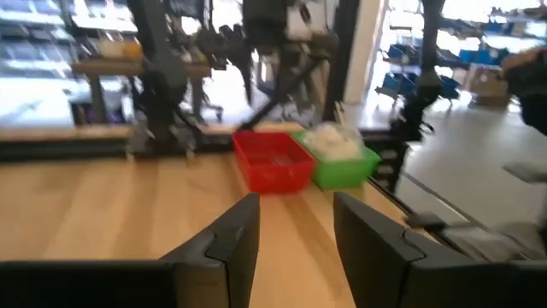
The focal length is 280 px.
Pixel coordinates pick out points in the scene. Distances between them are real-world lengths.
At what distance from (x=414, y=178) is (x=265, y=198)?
2.332m

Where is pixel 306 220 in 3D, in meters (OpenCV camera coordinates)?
(0.044, 0.090, 0.392)

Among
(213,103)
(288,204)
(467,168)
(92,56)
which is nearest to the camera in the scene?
(288,204)

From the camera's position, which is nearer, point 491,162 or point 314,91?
point 314,91

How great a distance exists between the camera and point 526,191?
7.641 ft

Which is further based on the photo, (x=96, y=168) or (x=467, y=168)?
(x=467, y=168)

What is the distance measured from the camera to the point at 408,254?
0.061 metres

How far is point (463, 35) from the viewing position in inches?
160.32

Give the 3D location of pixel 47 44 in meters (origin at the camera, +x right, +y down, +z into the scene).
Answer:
(-2.666, -1.315, 3.203)

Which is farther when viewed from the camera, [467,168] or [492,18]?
[492,18]

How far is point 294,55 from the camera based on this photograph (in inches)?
15.03

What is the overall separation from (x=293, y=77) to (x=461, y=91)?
492.0 centimetres

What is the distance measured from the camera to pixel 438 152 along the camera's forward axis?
2972mm

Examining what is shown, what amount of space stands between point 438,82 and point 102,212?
732 millimetres

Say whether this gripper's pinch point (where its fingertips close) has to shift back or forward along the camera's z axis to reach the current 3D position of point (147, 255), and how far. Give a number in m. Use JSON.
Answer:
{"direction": "forward", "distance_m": 0.200}

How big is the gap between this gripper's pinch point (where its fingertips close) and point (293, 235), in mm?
265

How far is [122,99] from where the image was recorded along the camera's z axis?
248.4cm

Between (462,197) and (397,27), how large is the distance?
3.075 m

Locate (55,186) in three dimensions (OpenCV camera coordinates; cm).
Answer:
(-33.6, 4.5, 41.9)

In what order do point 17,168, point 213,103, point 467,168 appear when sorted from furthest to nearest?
point 213,103 > point 467,168 > point 17,168

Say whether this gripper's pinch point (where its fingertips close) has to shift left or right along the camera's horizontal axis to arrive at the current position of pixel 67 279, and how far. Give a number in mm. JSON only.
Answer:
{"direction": "left", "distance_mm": 36}

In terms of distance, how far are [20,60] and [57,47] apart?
1.495ft

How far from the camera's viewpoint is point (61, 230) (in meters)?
0.334

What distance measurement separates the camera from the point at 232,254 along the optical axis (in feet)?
0.200

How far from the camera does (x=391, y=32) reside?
4.204m

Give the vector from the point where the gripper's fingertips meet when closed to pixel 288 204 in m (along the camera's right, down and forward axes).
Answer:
(0.010, 0.055, 0.315)

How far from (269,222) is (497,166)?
3.269m
